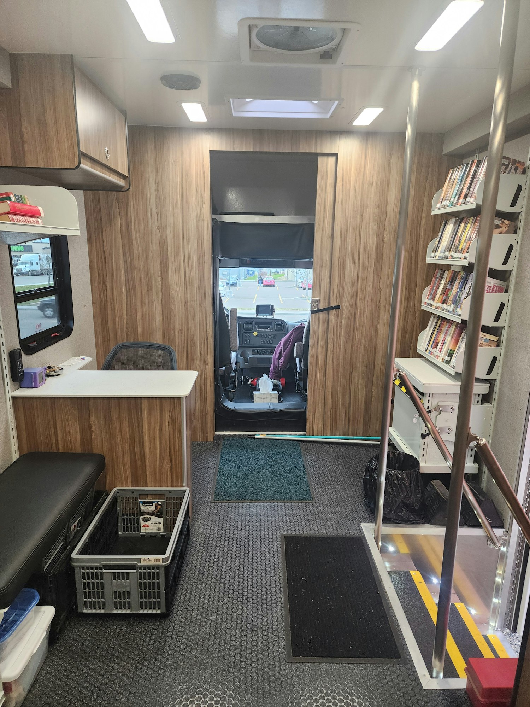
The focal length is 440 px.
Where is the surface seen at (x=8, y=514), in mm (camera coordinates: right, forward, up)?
(-1037, 1772, -652)

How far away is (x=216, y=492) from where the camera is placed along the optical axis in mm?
3031

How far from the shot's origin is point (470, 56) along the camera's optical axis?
1958mm

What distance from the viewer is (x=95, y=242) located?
11.6ft

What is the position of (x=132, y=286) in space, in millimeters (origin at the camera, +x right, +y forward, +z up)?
(-1093, 3623, 553)

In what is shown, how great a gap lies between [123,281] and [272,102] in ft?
5.81

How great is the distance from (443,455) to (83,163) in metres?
2.25

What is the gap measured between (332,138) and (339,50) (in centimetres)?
154

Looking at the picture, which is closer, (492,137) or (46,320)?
(492,137)

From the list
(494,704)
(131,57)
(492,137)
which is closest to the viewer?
(492,137)

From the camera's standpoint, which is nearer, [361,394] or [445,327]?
[445,327]

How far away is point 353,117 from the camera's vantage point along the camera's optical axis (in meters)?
3.01

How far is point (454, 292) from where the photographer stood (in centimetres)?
300

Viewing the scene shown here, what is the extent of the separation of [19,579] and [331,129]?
3383 millimetres

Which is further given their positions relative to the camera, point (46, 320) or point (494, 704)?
point (46, 320)

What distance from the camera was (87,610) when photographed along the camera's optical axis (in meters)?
1.97

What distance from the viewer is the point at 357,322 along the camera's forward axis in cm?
373

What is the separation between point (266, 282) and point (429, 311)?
1.94 metres

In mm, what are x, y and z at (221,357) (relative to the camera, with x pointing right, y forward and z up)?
(-424, 4293, -43)

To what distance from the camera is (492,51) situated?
1.92 meters

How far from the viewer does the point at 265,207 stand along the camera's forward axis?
4.69 m

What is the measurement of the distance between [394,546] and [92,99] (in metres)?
3.03

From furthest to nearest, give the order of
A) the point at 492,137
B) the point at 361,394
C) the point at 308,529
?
the point at 361,394 → the point at 308,529 → the point at 492,137
